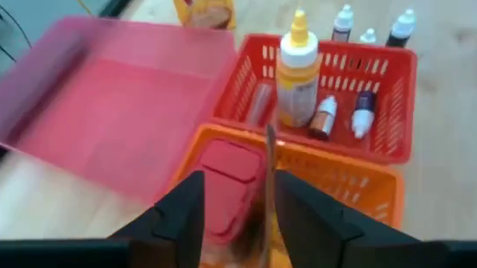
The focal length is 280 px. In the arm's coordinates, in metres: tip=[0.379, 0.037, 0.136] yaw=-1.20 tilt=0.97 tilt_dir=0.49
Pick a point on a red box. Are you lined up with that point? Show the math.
Red box: at (225, 180)
Where the gripper would land if it went straight down: (248, 228)
Offset right in the picture ≈ -0.012 m
Offset up in the picture ≈ 0.028 m
Picture right, in the arm's axes = (cos(yaw), sin(yaw)) = (cos(-1.20), sin(-1.20)) = (0.362, -0.932)
Picture up, in the arm's axes = (-sin(yaw), cos(yaw)) = (0.932, 0.362)
Move = offset right * picture right + offset up * picture up = -0.012 * (0.362, -0.932) + 0.028 * (0.932, 0.362) = (0.022, 0.021) m
Goal = tip + move = (0.379, 0.037) + (0.022, 0.021) = (0.401, 0.058) m
Length of the move = sqrt(0.022^2 + 0.021^2) = 0.030 m
Lined up (within 0.02 m)? 0.030 >= 0.02, so no
